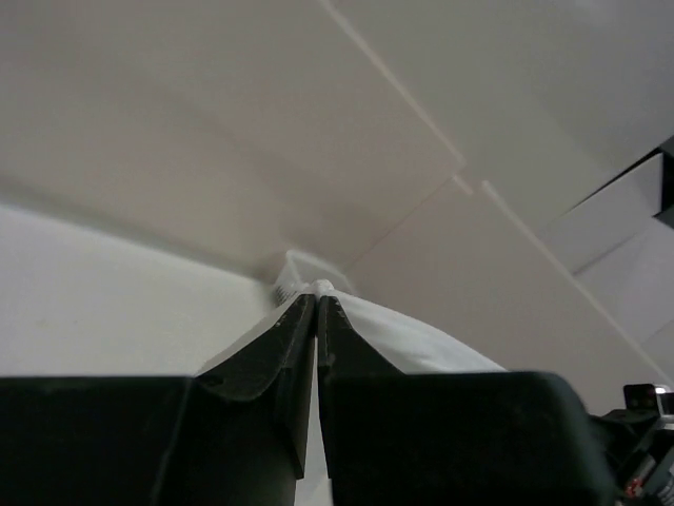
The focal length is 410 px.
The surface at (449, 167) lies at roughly 100 centimeters from the camera.
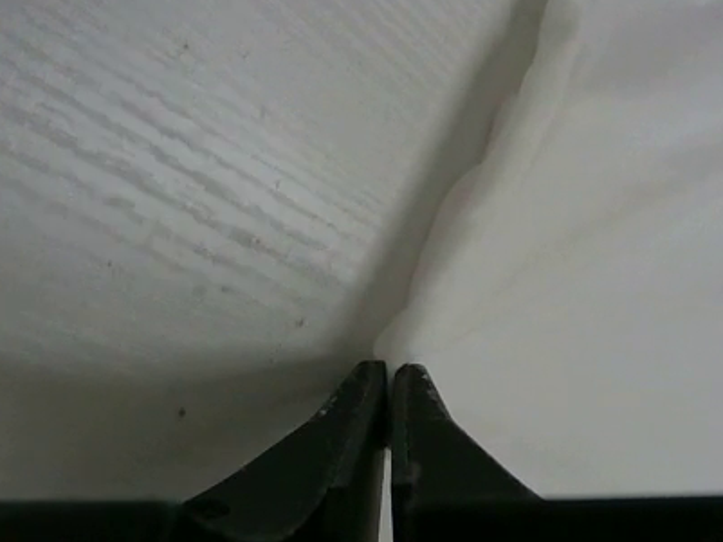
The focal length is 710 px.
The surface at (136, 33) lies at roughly 12 centimeters from the camera.
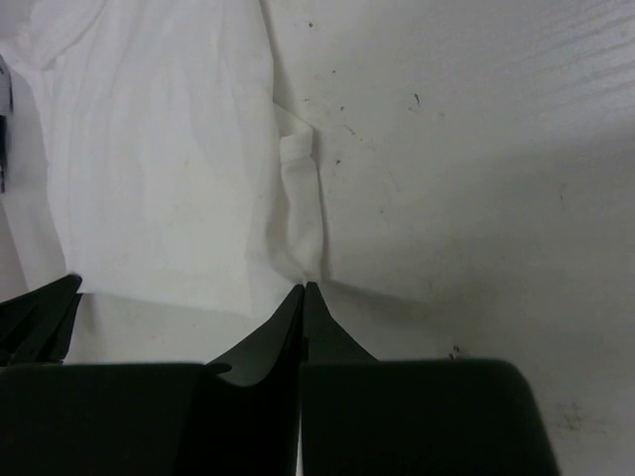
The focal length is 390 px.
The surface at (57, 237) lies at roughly 41 centimeters from the camera.
